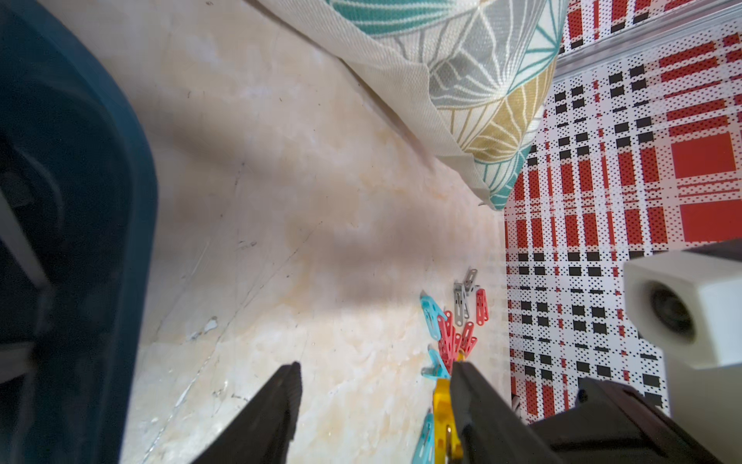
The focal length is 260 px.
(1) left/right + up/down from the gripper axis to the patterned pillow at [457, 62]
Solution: right: 4.8 cm and up: 10.1 cm
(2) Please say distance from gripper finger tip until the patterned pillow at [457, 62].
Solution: approx. 16.0 cm
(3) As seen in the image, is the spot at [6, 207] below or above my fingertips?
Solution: above
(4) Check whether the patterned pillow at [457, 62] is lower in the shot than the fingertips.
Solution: no
